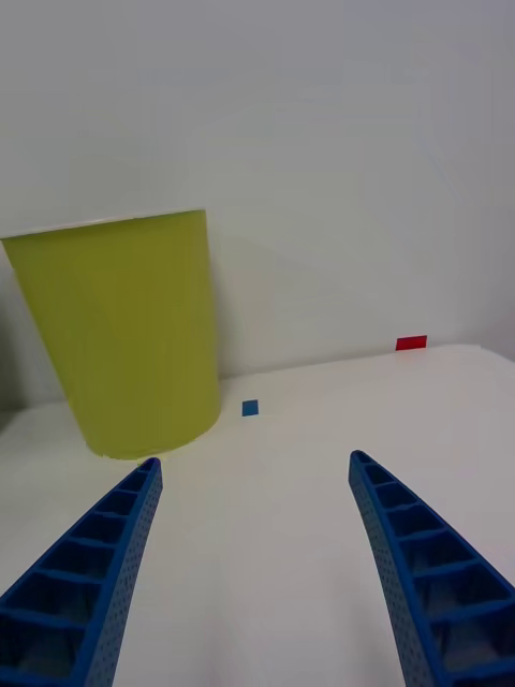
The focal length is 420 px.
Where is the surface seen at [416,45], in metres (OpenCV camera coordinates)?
(0.180, -0.334, 0.465)

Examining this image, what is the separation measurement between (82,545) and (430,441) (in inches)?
13.65

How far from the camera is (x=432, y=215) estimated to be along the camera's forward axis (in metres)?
0.539

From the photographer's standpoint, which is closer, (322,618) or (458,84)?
(322,618)

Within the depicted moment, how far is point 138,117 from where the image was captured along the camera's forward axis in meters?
0.476

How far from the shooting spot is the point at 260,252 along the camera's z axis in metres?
0.541

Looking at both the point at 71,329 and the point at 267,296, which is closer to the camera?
the point at 71,329

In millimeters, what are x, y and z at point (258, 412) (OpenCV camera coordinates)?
(2, 78, 483)

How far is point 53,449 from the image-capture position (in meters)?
0.460

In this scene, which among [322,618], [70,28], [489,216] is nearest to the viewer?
[322,618]

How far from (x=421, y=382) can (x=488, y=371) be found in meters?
0.085

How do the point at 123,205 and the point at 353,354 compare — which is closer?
the point at 123,205

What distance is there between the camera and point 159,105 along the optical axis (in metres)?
0.473

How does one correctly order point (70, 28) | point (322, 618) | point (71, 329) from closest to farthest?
point (322, 618)
point (71, 329)
point (70, 28)

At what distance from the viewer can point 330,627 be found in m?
0.231

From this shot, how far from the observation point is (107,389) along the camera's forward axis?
0.395 metres

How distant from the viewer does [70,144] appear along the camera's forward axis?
1.579 ft

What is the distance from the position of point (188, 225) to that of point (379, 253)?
284 mm

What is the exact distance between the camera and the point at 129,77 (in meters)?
0.462

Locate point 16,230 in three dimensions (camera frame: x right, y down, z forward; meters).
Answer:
(-0.292, -0.139, 0.509)

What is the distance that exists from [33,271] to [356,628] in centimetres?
35.1

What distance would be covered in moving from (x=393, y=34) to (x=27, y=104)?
41.3cm

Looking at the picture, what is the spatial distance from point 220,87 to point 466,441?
452mm
